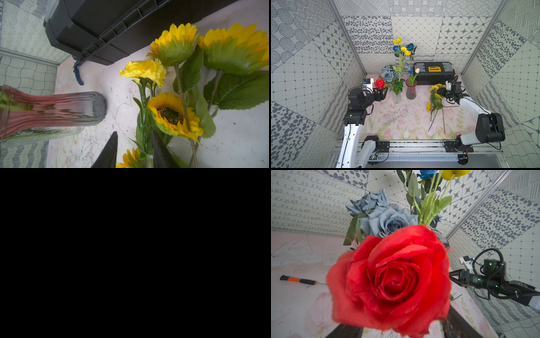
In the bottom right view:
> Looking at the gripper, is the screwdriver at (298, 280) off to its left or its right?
Should be left.
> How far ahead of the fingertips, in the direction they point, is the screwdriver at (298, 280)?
Estimated 0.183 meters.
